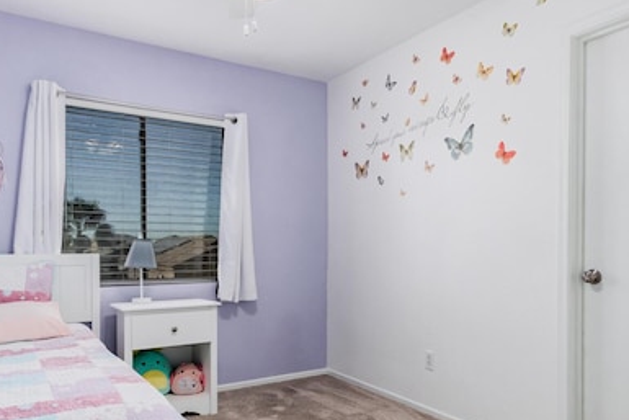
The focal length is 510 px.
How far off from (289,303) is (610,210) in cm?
237

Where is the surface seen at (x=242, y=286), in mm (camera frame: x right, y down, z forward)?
(-518, 561, 3681)

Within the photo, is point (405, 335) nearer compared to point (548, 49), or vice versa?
point (548, 49)

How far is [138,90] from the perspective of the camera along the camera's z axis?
345 centimetres

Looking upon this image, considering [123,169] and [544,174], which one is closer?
[544,174]

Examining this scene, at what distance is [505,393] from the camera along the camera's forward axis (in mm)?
2614

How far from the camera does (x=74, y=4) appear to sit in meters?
2.94

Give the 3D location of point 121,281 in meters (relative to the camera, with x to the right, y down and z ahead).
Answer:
(-1.27, 0.48, 3.36)

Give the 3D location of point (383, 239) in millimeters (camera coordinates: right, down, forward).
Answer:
(481, 212, 3575)

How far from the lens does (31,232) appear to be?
2.98 m

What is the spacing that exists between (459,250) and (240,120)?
180 centimetres

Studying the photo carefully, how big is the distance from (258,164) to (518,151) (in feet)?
6.31

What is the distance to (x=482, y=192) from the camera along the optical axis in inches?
112

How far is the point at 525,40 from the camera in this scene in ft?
8.67

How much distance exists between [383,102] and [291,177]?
915mm

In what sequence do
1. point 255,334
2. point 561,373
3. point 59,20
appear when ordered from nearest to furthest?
point 561,373 < point 59,20 < point 255,334

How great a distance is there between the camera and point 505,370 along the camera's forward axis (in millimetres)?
2628

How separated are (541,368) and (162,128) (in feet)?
9.13

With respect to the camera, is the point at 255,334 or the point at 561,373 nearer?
the point at 561,373

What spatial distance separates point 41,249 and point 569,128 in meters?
2.90

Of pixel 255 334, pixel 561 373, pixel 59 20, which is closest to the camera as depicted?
pixel 561 373

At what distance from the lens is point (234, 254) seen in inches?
143

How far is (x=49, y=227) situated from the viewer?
304 centimetres
